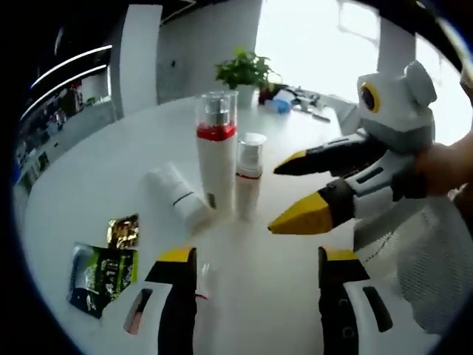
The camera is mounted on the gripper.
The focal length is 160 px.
If a sideways scanning beam hits the shorter pump bottle seen at column 250, row 174 after the white tube, is it travelling toward the right or left?
A. left B. right
B
If the image's left-right axis were kept as is, which side of the tall white bottle seen at column 216, row 148 would the gold sachet seen at column 122, row 231 be on: right or left?
A. right B. left
B
If rows were numbered upward starting from the bottom edge, which of the shorter pump bottle seen at column 250, row 174 or the potted plant would be in a lower-numbered row?
A. the potted plant B. the shorter pump bottle
B
To close the gap between the potted plant and the gold sachet seen at column 122, row 231 by moving only the gold sachet seen at column 122, row 231, which way should the arm slide it in the image, left or right?
A. right B. left
A
Suppose a cable pulls the gold sachet seen at column 122, row 231 and the potted plant toward the lens at the same speed. Does the potted plant arrive first?
A. no B. yes
A
Filling the blank in 'the shorter pump bottle seen at column 250, row 174 is to the ___ of the white tube', which word makes it true, right or left?
A. left B. right
B
